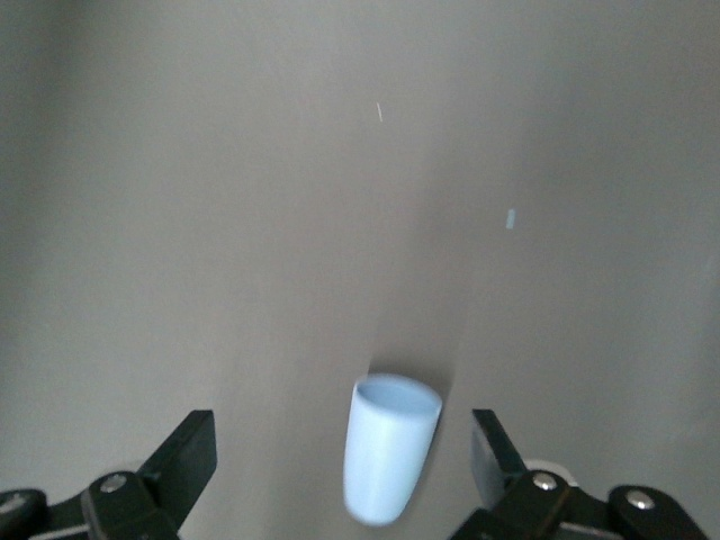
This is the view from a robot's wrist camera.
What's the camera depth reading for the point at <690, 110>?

around 0.407 metres

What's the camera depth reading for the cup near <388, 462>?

around 0.352 metres

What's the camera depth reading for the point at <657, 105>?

around 0.408 metres

